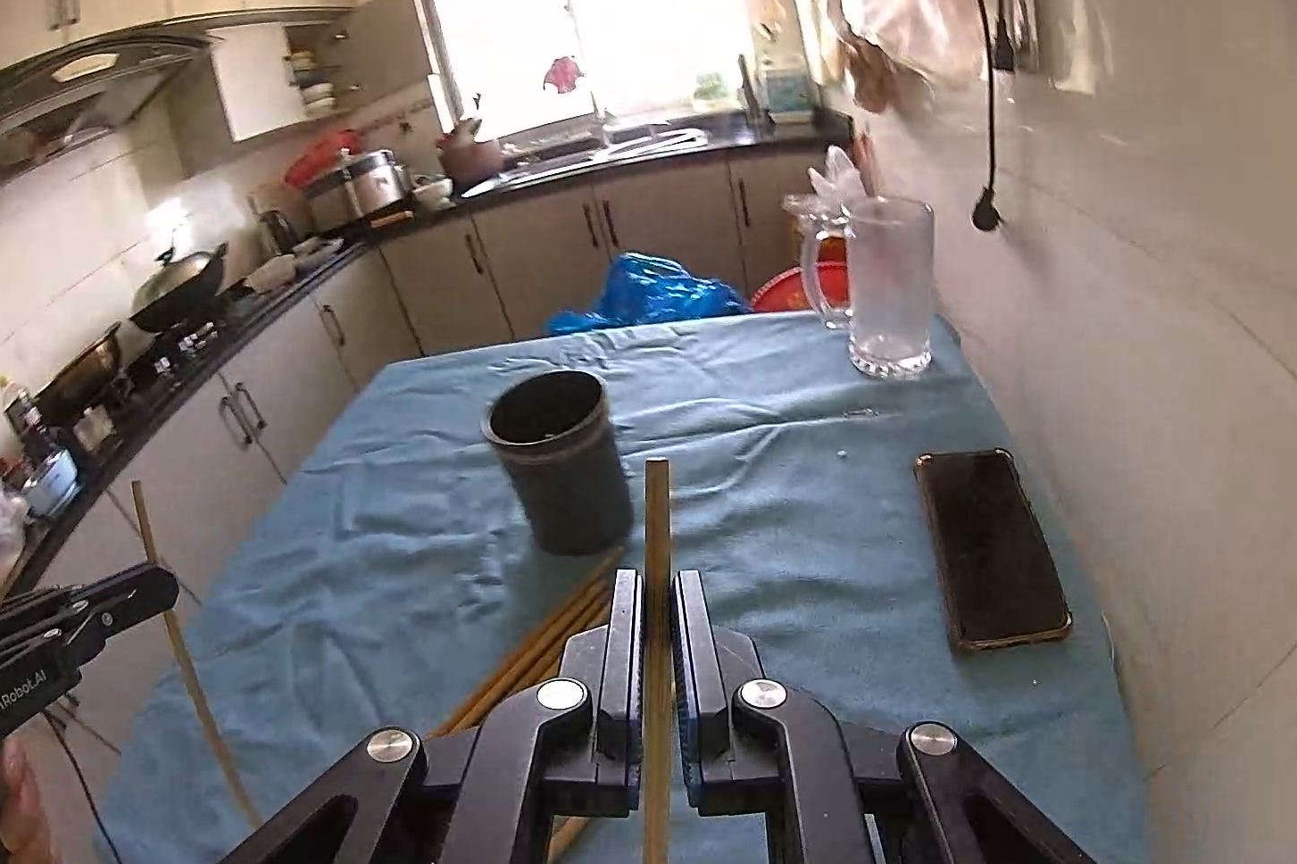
need width of the holder 0.070 meters.
What is the length of the holder at its widest or tallest, whichever is longer? 0.125 meters.
Please report the distance between the lens and the holder. 0.324 meters.
